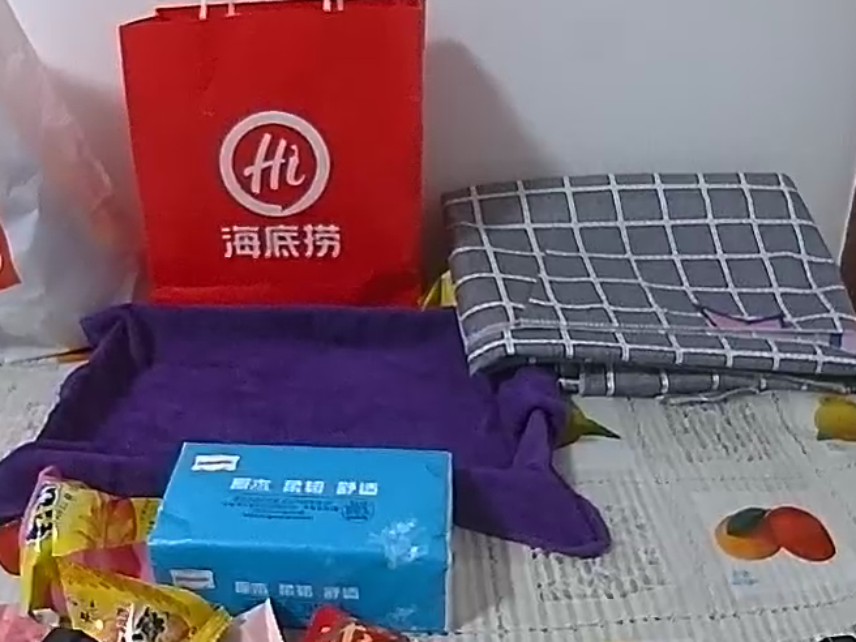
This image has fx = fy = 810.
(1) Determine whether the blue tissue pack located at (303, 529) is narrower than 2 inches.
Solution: nope
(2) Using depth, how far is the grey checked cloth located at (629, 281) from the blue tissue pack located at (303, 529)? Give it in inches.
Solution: My estimate is 14.8 inches.
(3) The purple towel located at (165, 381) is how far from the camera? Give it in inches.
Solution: Maybe 23.6 inches.
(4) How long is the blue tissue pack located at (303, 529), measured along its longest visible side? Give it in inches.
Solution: Probably 6.0 inches.
